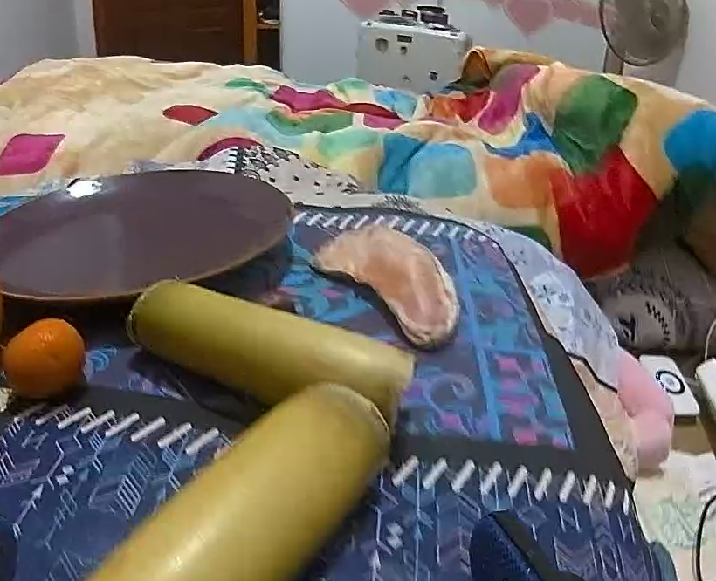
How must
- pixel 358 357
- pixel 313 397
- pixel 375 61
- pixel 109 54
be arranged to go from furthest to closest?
pixel 109 54 > pixel 375 61 > pixel 358 357 > pixel 313 397

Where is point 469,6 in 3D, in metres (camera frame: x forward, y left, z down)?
(1.905, -0.487, -1.122)

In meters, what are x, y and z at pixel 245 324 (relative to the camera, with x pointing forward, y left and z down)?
(0.188, 0.040, 0.012)

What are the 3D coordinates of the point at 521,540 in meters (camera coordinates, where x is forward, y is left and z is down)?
(0.096, -0.035, 0.048)

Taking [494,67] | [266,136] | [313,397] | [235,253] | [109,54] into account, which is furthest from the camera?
[109,54]

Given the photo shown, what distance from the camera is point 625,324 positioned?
0.608m

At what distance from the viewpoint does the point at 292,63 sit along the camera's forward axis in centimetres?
202.8

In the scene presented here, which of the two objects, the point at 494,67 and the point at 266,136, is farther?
the point at 494,67

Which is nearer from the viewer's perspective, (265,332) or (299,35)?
(265,332)

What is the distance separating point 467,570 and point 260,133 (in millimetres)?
568

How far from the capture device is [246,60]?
198.7cm

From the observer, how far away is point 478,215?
22.88 inches

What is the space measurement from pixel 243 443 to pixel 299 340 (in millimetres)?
52

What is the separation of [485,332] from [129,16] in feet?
9.348

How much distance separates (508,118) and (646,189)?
364mm

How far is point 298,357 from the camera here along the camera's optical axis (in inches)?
6.98

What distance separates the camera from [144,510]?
0.144 m

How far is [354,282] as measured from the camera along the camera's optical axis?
0.288m

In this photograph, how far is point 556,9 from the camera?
1887 millimetres

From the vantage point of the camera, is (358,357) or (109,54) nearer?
(358,357)

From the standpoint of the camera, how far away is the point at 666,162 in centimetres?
53.8

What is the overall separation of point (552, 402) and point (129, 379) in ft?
0.572

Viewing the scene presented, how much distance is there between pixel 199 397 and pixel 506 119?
0.816 metres
